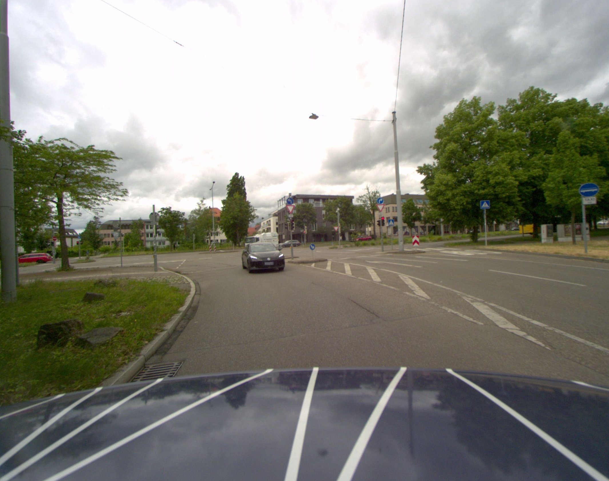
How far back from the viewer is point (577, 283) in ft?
22.2

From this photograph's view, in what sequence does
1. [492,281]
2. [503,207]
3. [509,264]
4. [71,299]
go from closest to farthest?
1. [492,281]
2. [71,299]
3. [509,264]
4. [503,207]

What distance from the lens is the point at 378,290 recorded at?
7571mm

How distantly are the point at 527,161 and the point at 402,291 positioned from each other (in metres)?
25.5

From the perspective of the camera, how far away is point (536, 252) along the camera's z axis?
13074 mm

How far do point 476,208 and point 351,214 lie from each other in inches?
1631

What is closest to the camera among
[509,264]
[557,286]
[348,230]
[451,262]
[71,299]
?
[557,286]

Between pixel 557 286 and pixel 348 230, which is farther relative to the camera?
pixel 348 230

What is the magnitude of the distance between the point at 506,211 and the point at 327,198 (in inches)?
2279

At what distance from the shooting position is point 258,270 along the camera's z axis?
1262 cm

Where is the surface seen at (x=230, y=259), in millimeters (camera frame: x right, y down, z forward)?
(-7934, 2057, 28590)

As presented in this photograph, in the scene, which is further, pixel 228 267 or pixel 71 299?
pixel 228 267

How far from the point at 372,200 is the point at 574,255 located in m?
44.2

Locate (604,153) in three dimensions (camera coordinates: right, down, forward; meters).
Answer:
(28.81, -8.36, 23.34)

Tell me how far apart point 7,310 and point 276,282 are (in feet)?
23.5

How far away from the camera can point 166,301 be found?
24.2ft

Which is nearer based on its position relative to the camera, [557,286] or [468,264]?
[557,286]

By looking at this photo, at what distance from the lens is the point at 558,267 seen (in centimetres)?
941

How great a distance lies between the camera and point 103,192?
72.4 feet

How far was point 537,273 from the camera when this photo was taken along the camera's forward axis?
8478 mm

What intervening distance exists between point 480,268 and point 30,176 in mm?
16882

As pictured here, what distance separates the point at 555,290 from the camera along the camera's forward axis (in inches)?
240

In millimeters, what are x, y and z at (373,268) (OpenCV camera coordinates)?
(3537, 1392, 12940)
